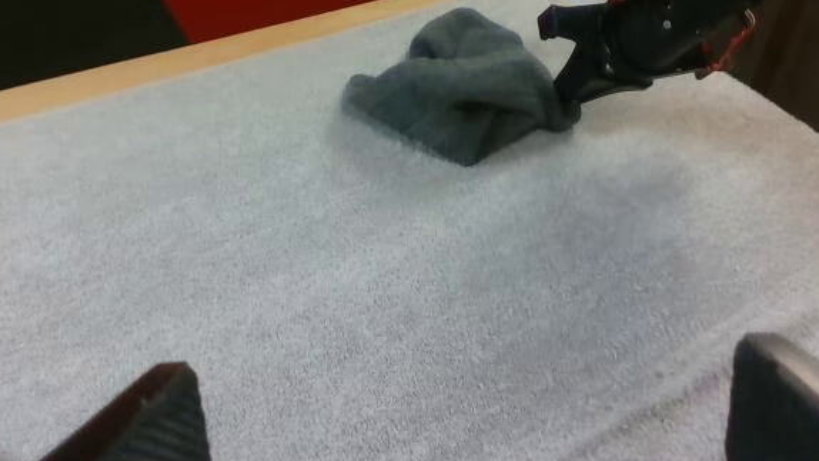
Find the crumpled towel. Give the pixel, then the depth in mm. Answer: (464, 84), 645 mm
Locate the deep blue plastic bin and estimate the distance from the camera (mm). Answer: No deep blue plastic bin in view.
